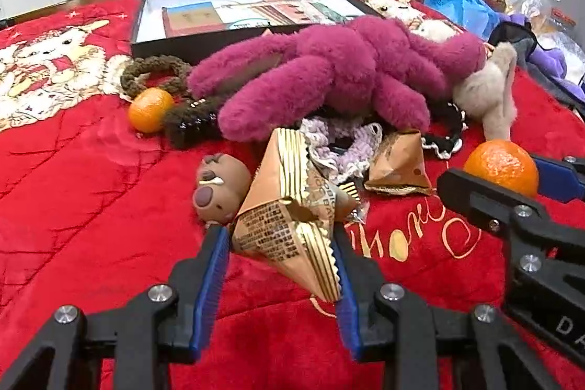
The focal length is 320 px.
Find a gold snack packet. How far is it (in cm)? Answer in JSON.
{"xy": [396, 169], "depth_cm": 20.5}
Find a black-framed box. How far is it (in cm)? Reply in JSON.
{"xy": [184, 21], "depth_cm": 41.3}
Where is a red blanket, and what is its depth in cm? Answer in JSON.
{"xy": [24, 200], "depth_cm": 19.1}
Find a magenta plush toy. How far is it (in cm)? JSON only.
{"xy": [362, 66], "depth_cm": 20.7}
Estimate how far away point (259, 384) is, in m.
0.127
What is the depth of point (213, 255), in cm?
9.6
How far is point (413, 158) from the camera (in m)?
0.202
